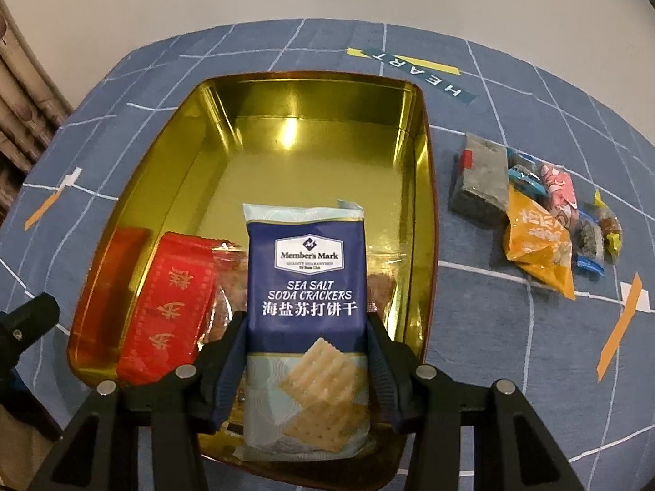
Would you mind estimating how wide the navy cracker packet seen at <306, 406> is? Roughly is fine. ~2 inches.
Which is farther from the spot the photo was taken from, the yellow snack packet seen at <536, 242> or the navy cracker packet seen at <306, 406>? The yellow snack packet.
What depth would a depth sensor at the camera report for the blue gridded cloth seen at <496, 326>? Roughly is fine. ~5 inches.
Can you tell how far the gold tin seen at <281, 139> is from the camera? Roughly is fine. ~8 inches.
